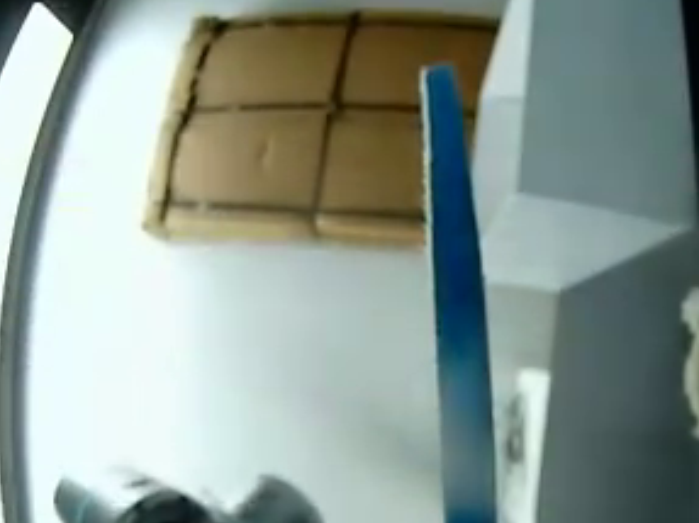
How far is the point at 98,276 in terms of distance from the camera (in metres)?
1.72

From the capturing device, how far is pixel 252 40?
5.619 ft

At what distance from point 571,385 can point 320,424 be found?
3.555 feet

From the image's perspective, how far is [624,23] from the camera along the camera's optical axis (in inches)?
14.34

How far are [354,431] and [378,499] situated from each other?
0.23 meters

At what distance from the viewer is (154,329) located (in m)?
1.66

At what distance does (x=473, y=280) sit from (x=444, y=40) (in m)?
1.67

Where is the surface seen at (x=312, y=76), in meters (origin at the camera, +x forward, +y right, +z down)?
(1.630, -0.145, -0.609)

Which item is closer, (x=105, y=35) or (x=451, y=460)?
(x=451, y=460)

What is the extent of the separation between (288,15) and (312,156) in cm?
60.1

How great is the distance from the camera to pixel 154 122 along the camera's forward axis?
5.910ft

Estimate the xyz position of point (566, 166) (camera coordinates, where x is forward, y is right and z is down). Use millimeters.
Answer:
(343, 149, -73)

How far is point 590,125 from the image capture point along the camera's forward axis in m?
0.35

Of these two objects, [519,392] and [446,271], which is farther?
[519,392]

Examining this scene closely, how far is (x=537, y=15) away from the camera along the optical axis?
371 mm

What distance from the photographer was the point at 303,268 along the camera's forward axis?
1.63 m

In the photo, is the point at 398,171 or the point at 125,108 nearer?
the point at 398,171

